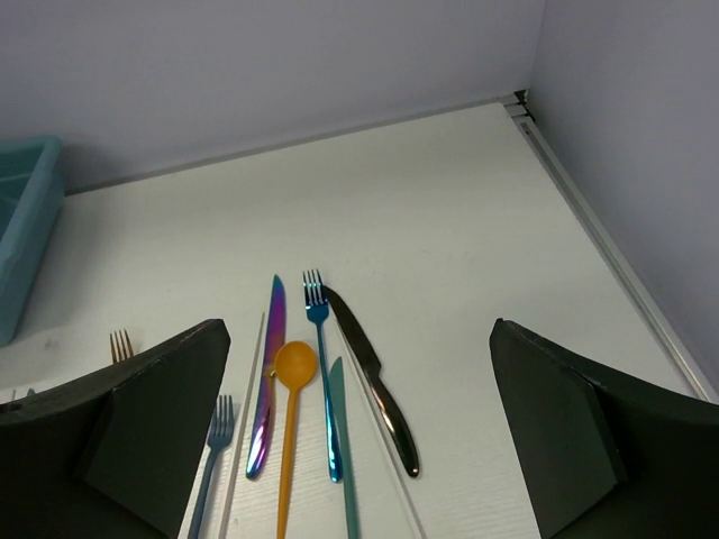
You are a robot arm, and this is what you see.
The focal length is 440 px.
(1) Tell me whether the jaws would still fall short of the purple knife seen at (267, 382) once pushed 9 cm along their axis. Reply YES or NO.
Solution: YES
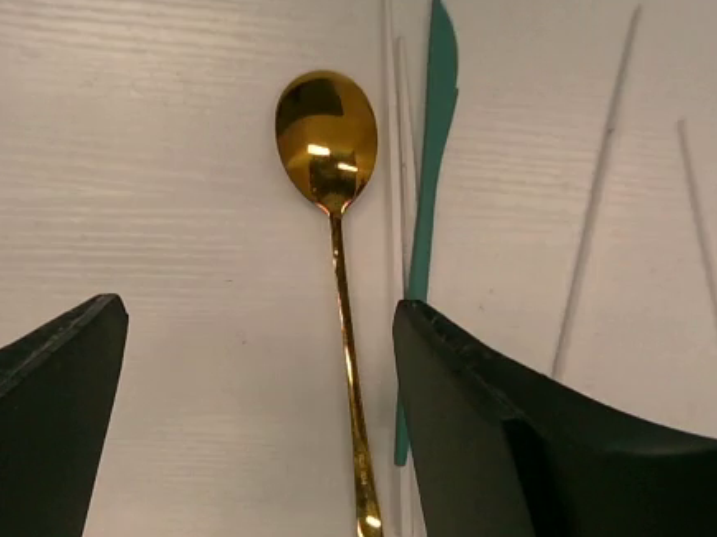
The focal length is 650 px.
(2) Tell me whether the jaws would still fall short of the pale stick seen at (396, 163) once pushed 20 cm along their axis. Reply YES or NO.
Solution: NO
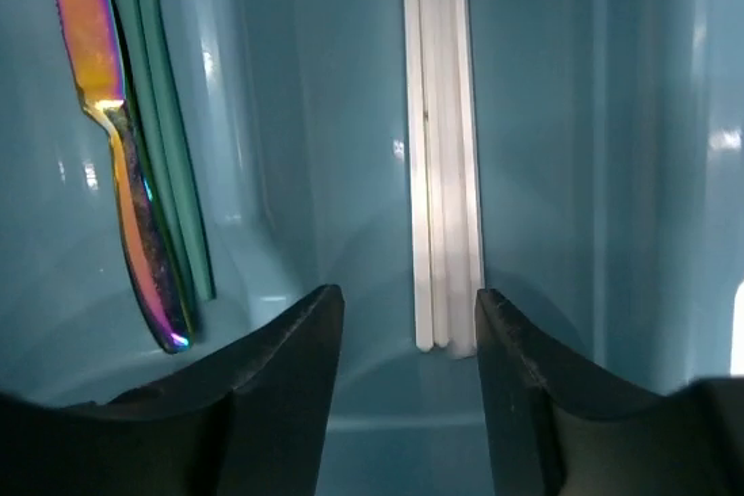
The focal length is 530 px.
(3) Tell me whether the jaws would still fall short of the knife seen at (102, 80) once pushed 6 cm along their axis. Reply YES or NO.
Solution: YES
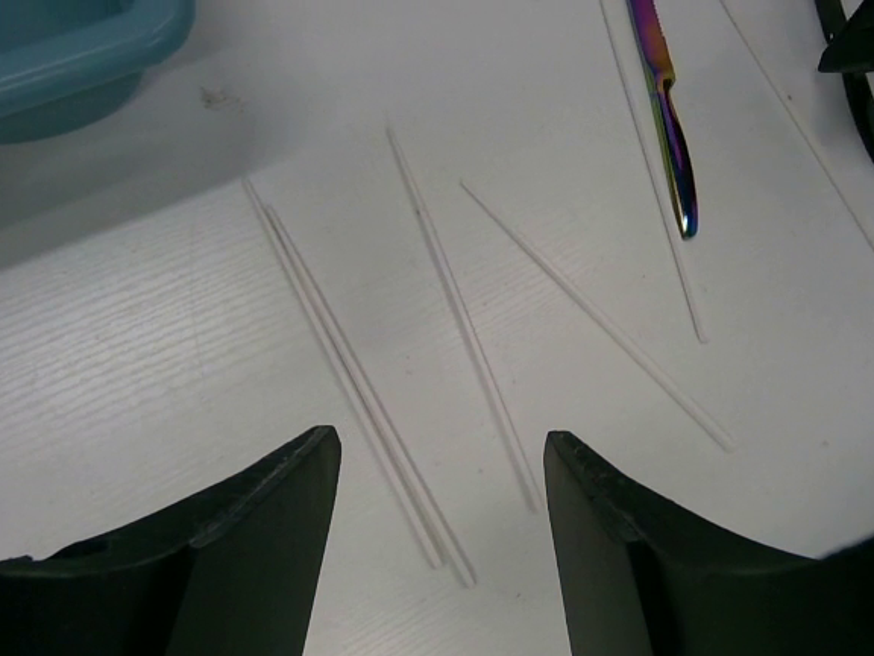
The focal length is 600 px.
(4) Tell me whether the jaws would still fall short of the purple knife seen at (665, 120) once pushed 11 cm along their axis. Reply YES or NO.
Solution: YES
